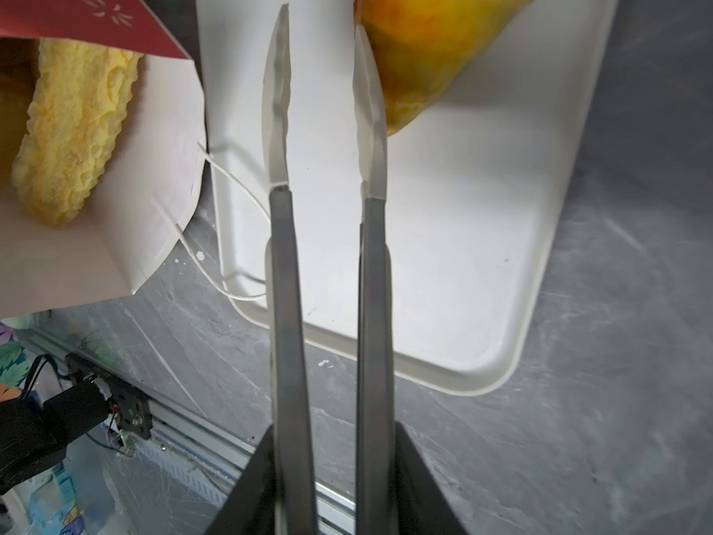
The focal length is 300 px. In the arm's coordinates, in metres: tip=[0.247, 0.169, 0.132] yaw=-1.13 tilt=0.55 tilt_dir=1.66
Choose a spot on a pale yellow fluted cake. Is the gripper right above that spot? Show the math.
Pale yellow fluted cake: pixel (76, 132)
Where the gripper would land: (423, 299)
Offset right in the picture ≈ -0.274 m
Offset up in the picture ≈ 0.102 m
Picture right, in the arm's axes = (cos(yaw), sin(yaw)) = (cos(-1.13), sin(-1.13)) = (0.427, -0.904)
Picture up, in the arm's axes = (-sin(yaw), cos(yaw)) = (0.904, 0.427)
Move = offset right × picture right + offset up × picture up = -0.274 × (0.427, -0.904) + 0.102 × (0.904, 0.427) = (-0.025, 0.291) m
New position = tip + move = (0.247, 0.169) + (-0.025, 0.291) = (0.222, 0.460) m
Length of the move = √((-0.025)² + 0.291²) = 0.292 m
Lined up (within 0.02 m)? 0.292 ≥ 0.02, so no
